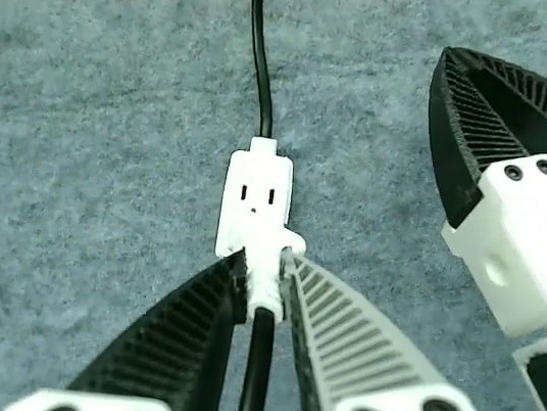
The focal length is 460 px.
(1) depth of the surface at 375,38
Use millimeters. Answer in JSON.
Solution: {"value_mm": 214}
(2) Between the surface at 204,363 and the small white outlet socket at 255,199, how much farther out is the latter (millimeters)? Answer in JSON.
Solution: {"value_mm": 102}
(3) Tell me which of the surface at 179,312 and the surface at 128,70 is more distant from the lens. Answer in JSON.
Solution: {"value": "surface at 128,70"}
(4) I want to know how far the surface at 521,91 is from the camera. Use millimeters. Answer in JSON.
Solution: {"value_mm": 161}
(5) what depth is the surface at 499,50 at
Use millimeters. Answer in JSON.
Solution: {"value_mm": 221}
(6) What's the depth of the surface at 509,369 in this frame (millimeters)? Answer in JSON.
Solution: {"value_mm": 246}
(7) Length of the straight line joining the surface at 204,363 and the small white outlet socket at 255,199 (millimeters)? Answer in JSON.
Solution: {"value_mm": 107}
